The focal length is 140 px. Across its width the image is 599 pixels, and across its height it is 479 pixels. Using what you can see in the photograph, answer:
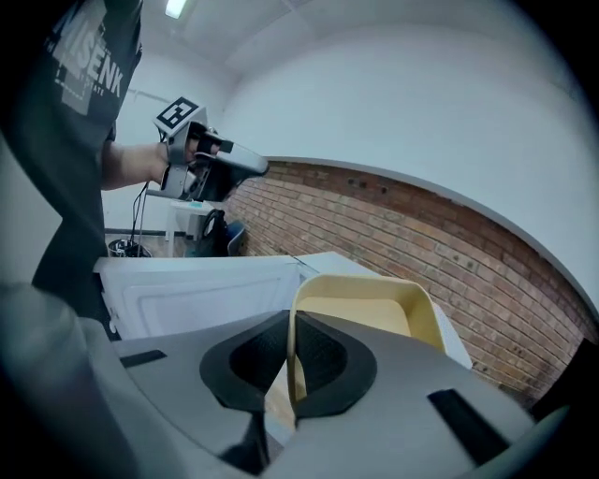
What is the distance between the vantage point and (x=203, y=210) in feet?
5.244

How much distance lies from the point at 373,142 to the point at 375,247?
0.522 metres

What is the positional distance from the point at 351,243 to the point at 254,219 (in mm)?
900

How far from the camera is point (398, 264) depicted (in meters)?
0.602

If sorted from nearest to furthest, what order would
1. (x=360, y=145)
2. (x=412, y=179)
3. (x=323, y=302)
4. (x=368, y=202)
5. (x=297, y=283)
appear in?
(x=323, y=302)
(x=297, y=283)
(x=412, y=179)
(x=360, y=145)
(x=368, y=202)

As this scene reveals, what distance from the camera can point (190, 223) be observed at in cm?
229.0

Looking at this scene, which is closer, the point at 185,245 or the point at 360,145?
the point at 360,145

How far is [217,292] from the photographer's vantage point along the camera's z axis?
0.224m

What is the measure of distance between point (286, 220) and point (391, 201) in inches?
27.23

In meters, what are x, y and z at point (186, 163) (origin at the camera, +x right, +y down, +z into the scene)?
(-0.157, -0.106, 0.156)

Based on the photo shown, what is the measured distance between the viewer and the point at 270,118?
3.317 ft

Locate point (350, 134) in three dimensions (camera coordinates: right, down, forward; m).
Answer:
(0.277, -0.549, 0.624)

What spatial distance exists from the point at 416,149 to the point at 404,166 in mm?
101

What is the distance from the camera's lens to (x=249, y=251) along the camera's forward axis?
4.283 ft

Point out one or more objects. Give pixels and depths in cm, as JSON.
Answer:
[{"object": "container", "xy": [374, 304], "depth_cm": 14.4}]

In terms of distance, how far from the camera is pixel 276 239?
1090 millimetres

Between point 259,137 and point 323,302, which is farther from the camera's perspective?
point 259,137

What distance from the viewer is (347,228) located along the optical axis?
0.767 metres
